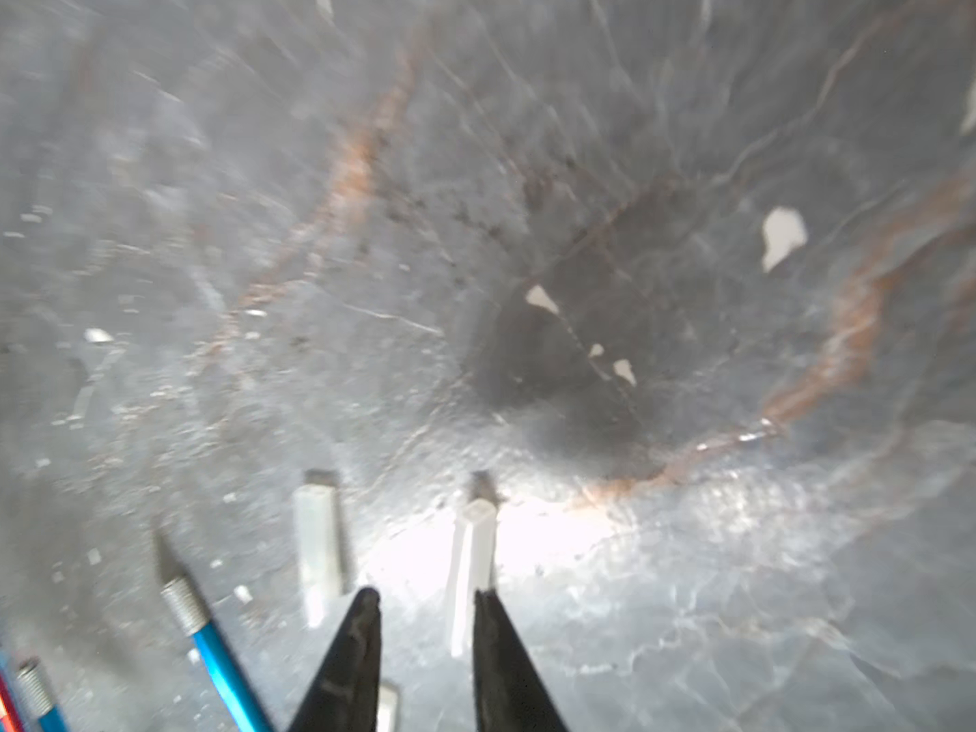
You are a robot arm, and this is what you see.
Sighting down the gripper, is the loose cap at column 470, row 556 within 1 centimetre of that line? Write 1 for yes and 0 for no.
0
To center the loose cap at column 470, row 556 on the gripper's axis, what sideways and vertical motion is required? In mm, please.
Shift 10 millimetres right and 22 millimetres down.
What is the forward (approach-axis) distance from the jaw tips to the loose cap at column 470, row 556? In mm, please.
I'd say 32 millimetres.
